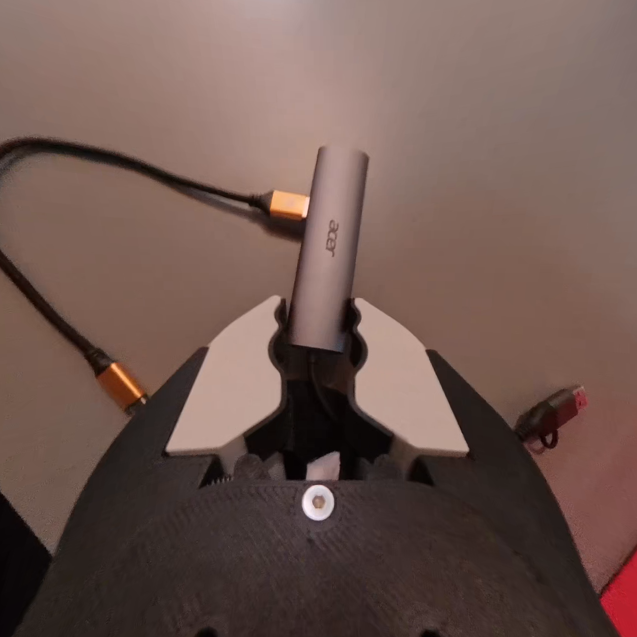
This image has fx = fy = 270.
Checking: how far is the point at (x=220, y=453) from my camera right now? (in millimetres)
around 62 millimetres
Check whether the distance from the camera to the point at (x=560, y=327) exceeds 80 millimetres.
yes
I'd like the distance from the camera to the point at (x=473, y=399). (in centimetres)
around 7.6 centimetres
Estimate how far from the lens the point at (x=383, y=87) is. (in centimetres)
around 16.7 centimetres
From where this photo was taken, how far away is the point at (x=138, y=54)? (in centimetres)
around 14.9 centimetres
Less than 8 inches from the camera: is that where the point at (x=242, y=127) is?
yes
